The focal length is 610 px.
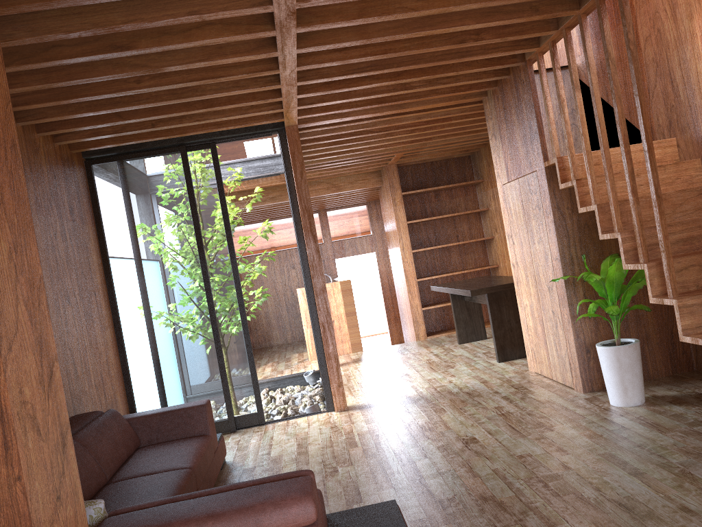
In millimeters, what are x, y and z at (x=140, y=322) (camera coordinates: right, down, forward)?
(-1710, 432, 4708)

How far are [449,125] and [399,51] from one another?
2.61 m

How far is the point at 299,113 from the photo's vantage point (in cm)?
456

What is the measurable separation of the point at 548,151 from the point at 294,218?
7.28 feet

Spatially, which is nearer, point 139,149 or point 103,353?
point 103,353

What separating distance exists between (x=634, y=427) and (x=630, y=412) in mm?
268

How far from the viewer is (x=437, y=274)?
8.28 meters

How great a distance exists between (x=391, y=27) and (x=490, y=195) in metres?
4.86

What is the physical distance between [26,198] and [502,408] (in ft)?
11.0

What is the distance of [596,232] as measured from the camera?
4.16m

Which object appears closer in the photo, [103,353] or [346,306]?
[103,353]

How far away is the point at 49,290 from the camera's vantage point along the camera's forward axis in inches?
142

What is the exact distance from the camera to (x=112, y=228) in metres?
4.69

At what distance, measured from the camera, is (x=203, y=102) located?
3937mm

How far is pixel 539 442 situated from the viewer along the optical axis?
3.33 meters

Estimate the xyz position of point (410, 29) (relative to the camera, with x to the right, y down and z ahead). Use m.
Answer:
(0.27, -1.26, 3.23)

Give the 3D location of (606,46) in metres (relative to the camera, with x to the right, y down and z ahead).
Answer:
(1.29, -1.16, 3.19)

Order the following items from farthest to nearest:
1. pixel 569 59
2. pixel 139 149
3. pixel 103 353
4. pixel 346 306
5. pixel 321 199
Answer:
pixel 321 199 > pixel 346 306 > pixel 139 149 > pixel 103 353 > pixel 569 59

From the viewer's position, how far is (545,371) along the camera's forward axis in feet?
15.6

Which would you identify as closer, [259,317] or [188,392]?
[188,392]

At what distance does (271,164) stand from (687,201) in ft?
14.7

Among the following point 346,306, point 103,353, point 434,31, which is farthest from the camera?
point 346,306

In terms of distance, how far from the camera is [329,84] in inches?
158
